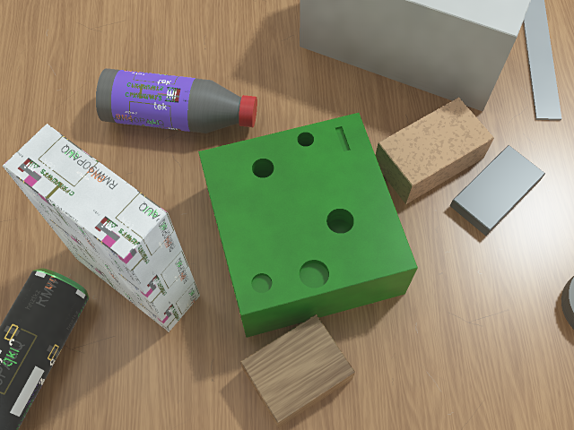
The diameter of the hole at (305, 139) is 15mm.
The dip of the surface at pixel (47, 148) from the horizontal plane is 0 deg.
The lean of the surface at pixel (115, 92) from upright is 65 deg.
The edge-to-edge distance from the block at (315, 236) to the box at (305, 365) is 5mm.
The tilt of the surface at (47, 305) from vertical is 69 deg.
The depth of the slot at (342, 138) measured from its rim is 3mm.
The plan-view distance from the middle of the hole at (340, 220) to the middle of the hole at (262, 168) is 82mm.
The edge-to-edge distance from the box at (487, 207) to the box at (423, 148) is 10mm.
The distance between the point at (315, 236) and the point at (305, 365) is 106mm.
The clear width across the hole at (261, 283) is 17mm.
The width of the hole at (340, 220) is 23mm.
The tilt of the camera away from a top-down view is 24 deg.
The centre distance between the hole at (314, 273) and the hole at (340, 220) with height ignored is 52mm.
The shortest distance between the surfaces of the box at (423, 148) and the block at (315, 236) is 15mm.
